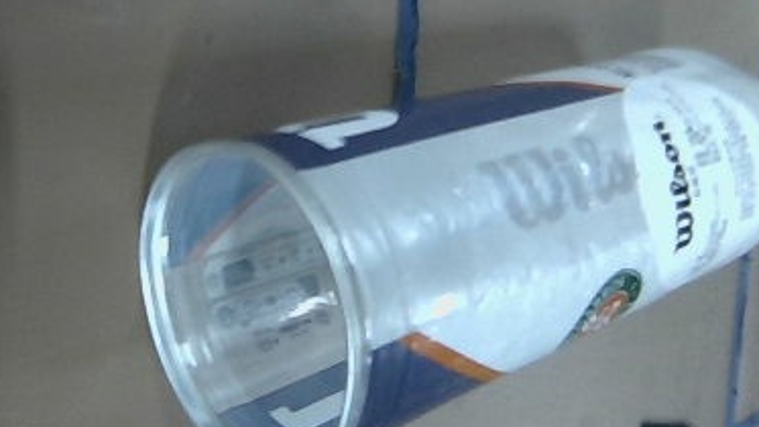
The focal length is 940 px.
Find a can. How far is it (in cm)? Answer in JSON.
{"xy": [346, 271], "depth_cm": 18.4}
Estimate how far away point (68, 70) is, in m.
0.216
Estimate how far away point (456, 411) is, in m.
0.322
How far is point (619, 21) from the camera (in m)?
0.356
